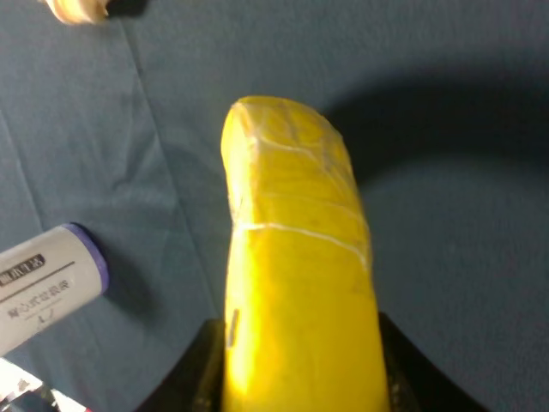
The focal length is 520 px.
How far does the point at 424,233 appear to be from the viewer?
0.220 meters

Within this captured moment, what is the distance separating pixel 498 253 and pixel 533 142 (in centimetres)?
4.7

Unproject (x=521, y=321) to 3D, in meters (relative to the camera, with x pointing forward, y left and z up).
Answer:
(0.207, -0.099, -0.044)

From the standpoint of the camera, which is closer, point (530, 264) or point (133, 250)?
point (530, 264)

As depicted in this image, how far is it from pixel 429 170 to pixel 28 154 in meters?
0.330

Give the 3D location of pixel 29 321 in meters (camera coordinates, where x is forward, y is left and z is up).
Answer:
(0.361, 0.168, -0.077)

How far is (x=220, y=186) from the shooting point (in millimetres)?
288

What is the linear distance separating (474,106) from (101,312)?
14.15 inches

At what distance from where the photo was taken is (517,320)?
0.208m

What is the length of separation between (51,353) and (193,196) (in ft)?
1.268

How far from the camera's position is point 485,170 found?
19.3 centimetres

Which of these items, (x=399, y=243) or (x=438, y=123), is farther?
(x=399, y=243)

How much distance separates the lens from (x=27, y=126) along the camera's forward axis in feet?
1.301

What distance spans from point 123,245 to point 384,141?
0.742ft

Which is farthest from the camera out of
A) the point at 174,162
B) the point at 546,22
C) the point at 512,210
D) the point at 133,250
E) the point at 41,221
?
the point at 41,221

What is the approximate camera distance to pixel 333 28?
0.704 feet

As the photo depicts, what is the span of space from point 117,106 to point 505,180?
22.3 centimetres

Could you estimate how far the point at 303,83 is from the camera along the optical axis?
0.233 m

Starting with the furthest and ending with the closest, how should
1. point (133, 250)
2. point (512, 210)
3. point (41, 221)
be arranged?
point (41, 221), point (133, 250), point (512, 210)

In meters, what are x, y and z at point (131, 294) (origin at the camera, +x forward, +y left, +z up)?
(0.393, 0.106, -0.064)

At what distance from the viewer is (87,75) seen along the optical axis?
0.322 m

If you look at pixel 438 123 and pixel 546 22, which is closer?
pixel 546 22

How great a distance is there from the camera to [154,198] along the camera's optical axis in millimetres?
324
